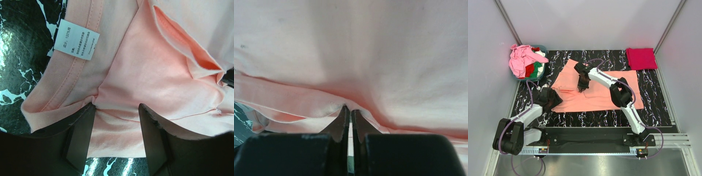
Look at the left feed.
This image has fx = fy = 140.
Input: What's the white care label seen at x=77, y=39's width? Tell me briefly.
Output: Just about 3 cm.
